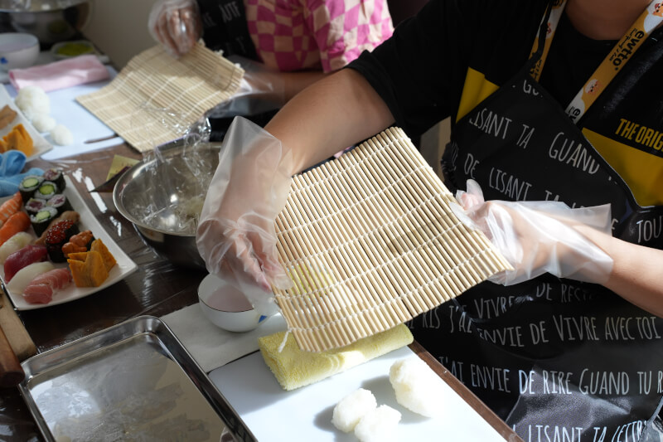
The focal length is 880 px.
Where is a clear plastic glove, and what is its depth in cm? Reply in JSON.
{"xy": [247, 213], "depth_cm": 97.2}
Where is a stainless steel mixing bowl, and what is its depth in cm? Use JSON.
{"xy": [167, 198], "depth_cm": 119.7}
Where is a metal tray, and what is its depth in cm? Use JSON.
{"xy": [128, 389], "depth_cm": 93.8}
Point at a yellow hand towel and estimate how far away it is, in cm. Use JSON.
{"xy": [327, 361], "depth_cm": 95.5}
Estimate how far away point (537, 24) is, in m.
1.090
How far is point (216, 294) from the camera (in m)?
1.038
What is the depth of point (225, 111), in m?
1.546
